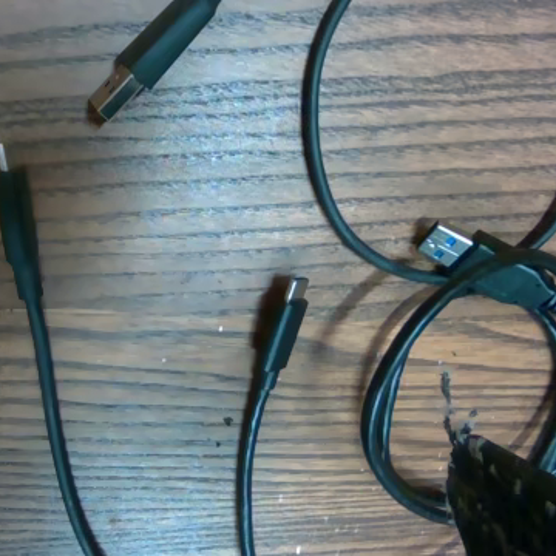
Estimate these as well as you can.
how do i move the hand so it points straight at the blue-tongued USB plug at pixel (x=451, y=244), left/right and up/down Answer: The move is 7.4 centimetres to the right and 1.4 centimetres up.
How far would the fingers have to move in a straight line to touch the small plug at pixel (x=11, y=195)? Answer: 8.3 centimetres from the fingertips.
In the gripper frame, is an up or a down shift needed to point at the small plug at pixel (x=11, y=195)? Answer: For pointing at the small plug at pixel (x=11, y=195), the required vertical shift in the end effector's frame is up.
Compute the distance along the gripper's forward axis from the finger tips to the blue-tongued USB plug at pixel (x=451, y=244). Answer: Still 7.2 centimetres.
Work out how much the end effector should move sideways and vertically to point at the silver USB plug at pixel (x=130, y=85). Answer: Go 2.0 centimetres to the left and 6.0 centimetres up.
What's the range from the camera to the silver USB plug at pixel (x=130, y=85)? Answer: Maybe 12.7 centimetres.
